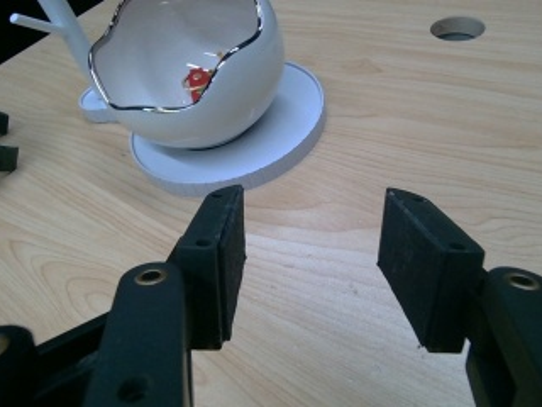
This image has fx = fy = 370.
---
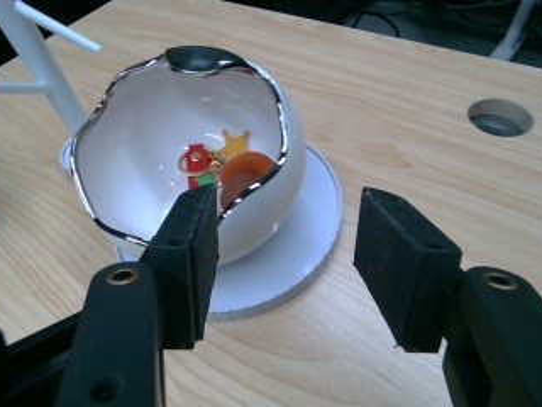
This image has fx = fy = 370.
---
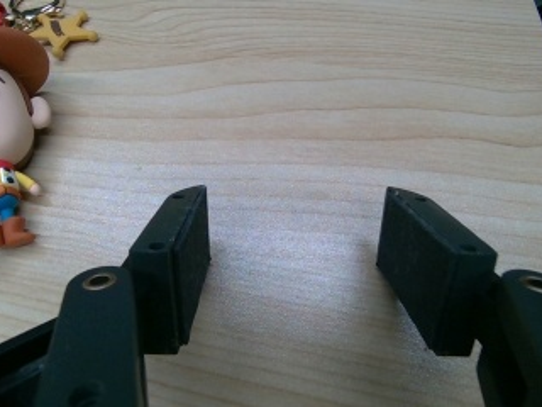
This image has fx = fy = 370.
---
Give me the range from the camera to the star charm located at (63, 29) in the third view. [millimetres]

153 mm

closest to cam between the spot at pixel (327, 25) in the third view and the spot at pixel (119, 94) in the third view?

the spot at pixel (119, 94) in the third view

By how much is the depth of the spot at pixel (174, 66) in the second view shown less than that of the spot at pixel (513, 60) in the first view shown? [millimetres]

106 mm

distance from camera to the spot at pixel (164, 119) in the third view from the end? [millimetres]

235 mm

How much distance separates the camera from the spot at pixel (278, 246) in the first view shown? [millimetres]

234 mm

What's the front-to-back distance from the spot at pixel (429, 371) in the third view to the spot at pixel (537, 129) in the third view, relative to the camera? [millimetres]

42 mm

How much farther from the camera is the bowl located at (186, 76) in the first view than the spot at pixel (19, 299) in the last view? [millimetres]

222 mm

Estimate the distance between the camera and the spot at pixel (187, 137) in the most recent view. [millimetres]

131 mm

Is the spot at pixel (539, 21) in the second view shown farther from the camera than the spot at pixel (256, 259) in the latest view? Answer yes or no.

yes

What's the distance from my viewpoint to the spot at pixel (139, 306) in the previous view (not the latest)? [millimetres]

61 mm

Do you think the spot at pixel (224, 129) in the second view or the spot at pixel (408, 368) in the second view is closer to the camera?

the spot at pixel (408, 368) in the second view

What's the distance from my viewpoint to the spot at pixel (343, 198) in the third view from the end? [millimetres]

248 mm

